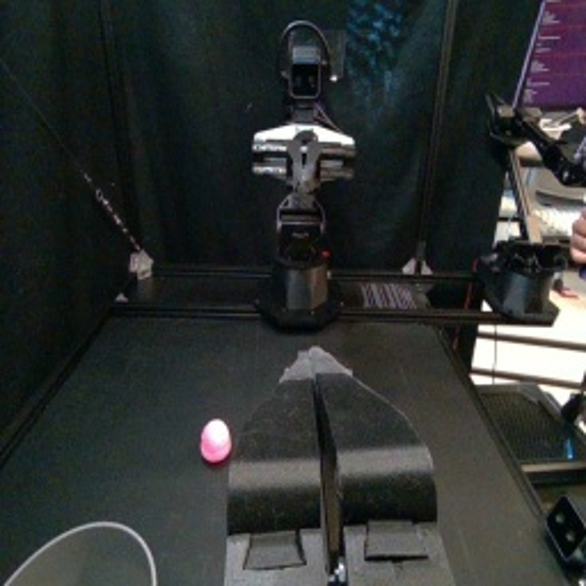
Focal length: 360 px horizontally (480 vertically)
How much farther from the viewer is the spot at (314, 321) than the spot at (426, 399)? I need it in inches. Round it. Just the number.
6
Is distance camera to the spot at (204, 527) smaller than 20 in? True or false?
True.
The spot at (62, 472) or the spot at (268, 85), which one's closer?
spot at (62, 472)
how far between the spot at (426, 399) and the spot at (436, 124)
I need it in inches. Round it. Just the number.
23
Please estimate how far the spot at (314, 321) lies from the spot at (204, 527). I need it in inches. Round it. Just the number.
15
